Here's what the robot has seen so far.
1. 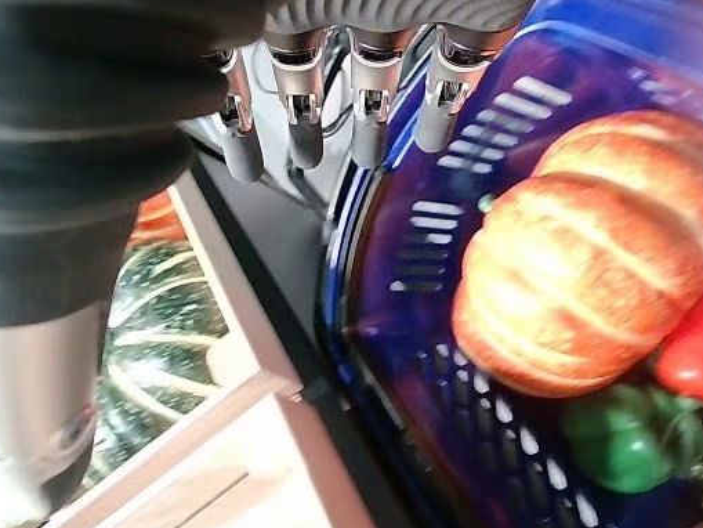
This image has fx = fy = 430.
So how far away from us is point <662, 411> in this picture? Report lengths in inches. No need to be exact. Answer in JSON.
{"value_in": 13}

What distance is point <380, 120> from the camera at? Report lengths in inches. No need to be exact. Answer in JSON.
{"value_in": 6}

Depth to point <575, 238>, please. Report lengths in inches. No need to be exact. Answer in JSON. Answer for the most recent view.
{"value_in": 11}

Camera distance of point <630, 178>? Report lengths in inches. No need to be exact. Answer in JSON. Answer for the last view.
{"value_in": 11}

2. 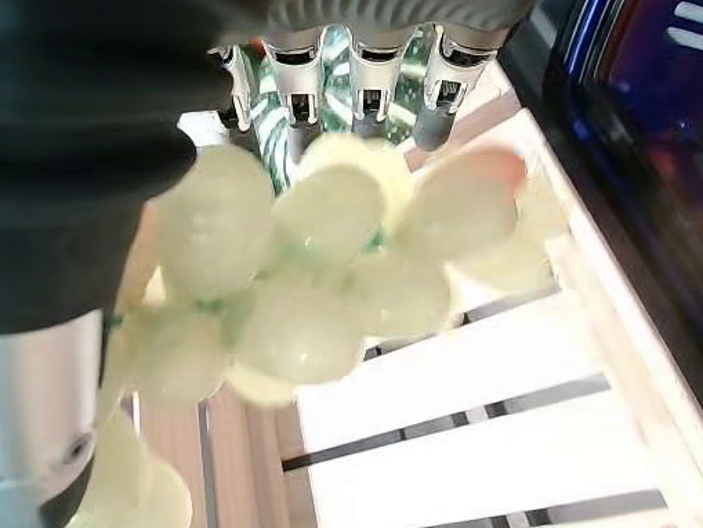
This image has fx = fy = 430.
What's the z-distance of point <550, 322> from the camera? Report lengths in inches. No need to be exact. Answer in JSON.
{"value_in": 14}

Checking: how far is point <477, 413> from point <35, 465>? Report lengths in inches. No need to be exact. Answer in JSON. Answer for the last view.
{"value_in": 14}

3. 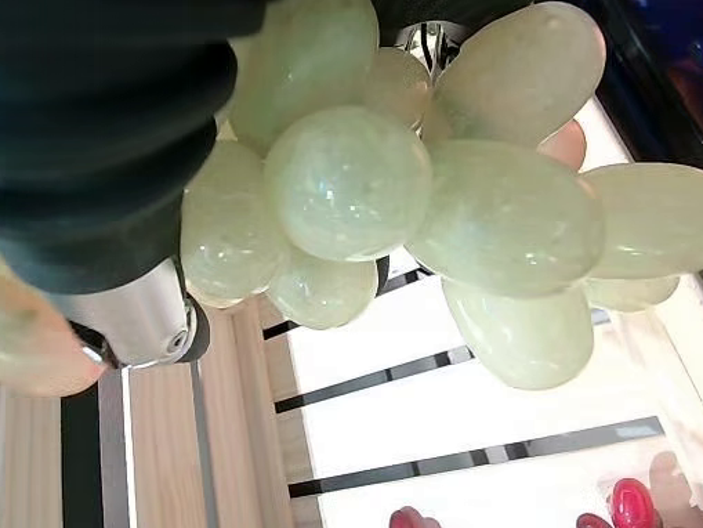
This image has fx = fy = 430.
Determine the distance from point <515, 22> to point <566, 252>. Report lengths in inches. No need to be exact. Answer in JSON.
{"value_in": 2}

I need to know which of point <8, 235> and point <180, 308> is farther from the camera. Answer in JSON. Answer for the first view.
{"value": "point <180, 308>"}

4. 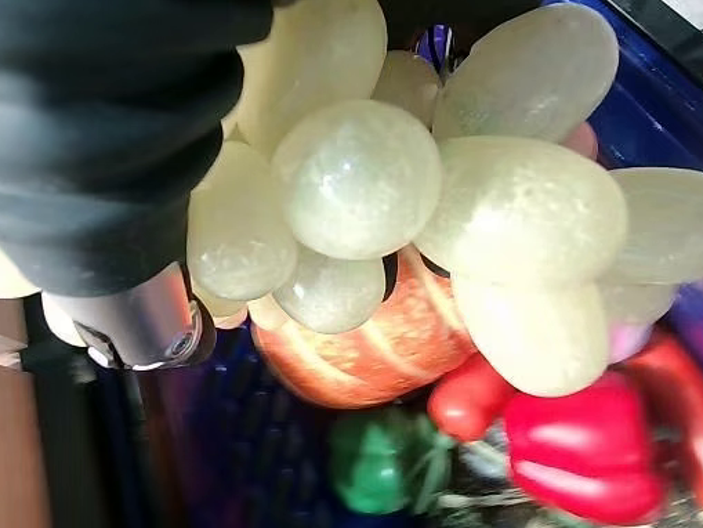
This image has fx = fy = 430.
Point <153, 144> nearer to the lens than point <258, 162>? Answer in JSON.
{"value": true}

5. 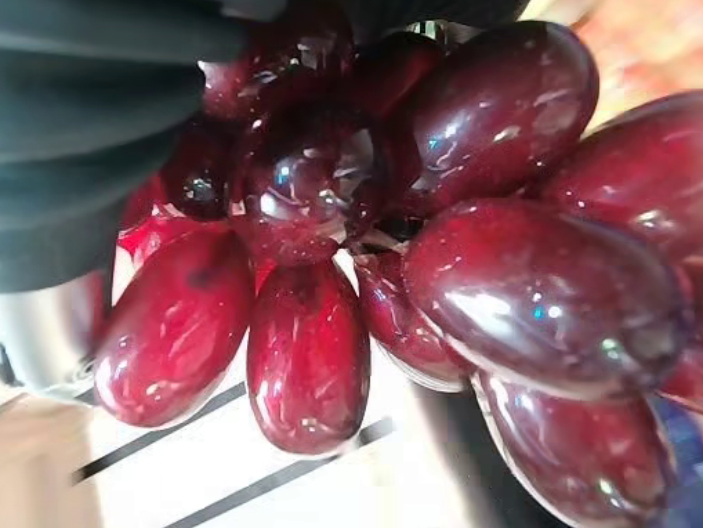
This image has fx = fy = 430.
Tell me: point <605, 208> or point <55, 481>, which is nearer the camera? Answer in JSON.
{"value": "point <605, 208>"}

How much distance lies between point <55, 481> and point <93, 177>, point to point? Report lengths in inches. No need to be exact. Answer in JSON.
{"value_in": 17}

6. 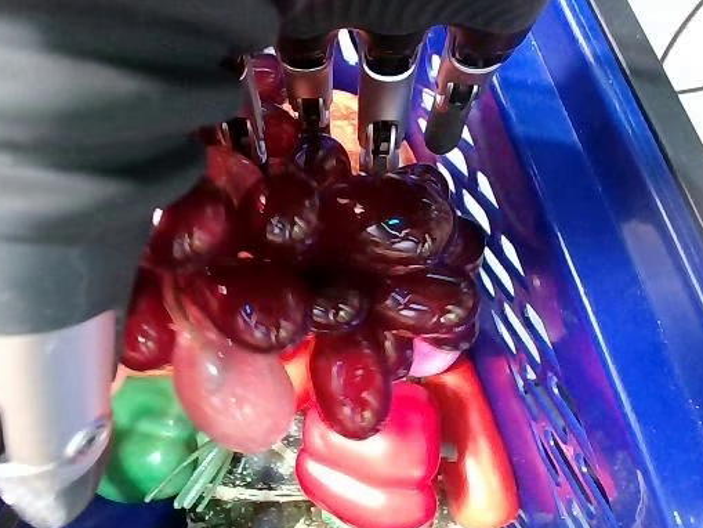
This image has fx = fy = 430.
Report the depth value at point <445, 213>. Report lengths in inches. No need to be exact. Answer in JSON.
{"value_in": 5}

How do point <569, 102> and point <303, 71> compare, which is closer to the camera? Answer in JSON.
{"value": "point <303, 71>"}

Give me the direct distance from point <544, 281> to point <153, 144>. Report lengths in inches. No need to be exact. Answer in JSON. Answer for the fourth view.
{"value_in": 3}

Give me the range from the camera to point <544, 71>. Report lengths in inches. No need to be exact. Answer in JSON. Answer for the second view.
{"value_in": 13}

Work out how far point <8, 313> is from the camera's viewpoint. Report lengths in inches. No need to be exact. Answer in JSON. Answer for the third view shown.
{"value_in": 3}

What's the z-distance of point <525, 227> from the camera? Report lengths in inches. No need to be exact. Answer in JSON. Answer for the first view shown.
{"value_in": 12}

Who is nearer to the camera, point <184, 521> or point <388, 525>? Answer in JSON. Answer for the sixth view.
{"value": "point <388, 525>"}

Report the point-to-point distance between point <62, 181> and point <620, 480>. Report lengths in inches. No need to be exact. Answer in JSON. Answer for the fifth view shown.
{"value_in": 3}

